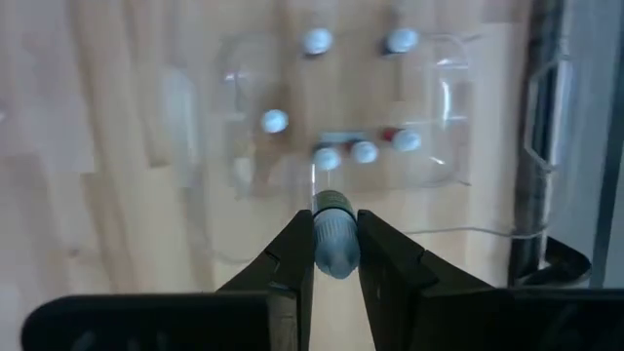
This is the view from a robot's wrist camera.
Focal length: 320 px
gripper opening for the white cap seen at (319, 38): 2 cm
